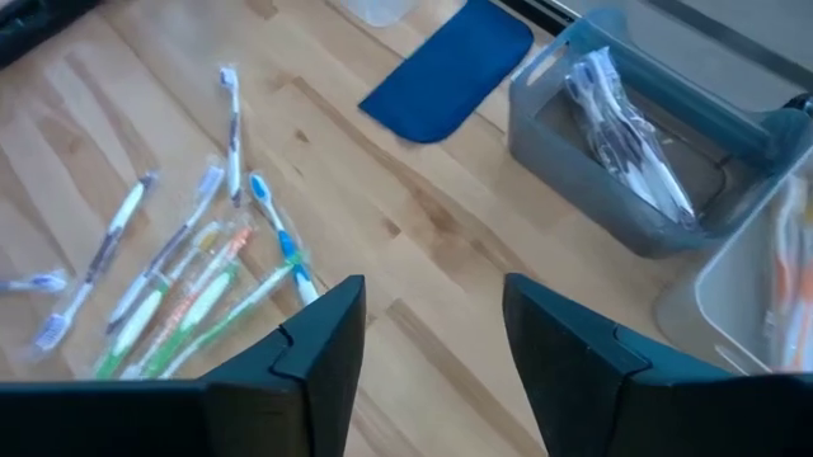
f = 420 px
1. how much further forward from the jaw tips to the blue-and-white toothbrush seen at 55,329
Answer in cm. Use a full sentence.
Along the gripper's pointing direction, the blue-and-white toothbrush seen at 55,329 lies ahead of the fingertips by 23 centimeters.
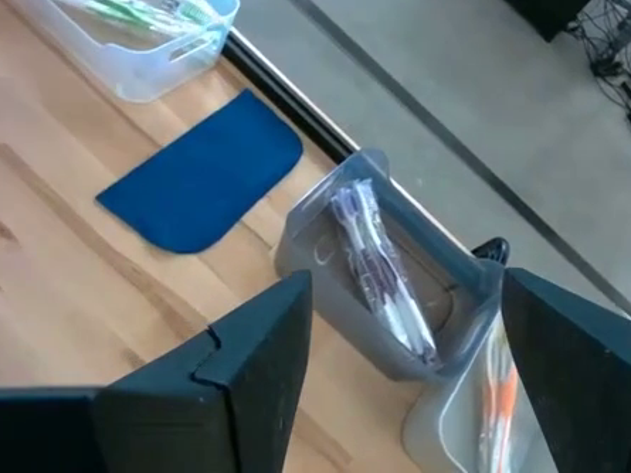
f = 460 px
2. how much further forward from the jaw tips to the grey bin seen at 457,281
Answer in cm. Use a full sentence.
Along the gripper's pointing direction, the grey bin seen at 457,281 lies ahead of the fingertips by 35 centimeters.
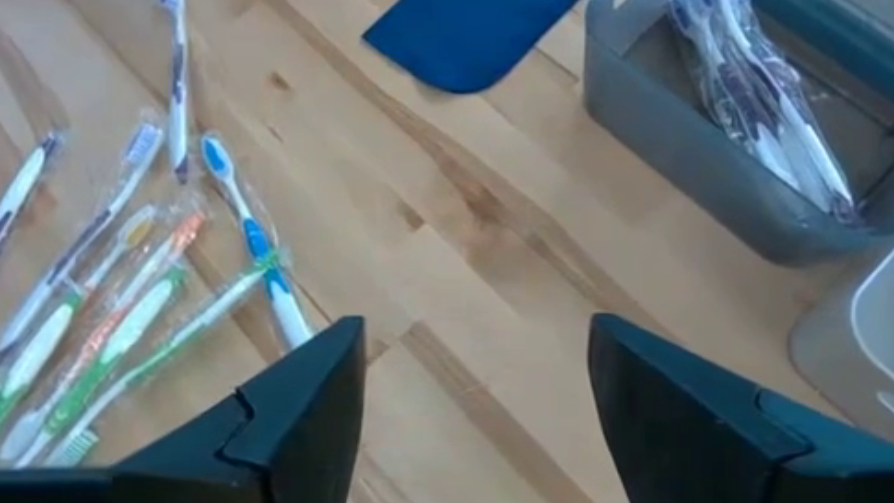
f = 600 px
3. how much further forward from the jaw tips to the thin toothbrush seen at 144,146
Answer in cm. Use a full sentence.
Along the gripper's pointing direction, the thin toothbrush seen at 144,146 lies ahead of the fingertips by 32 centimeters.
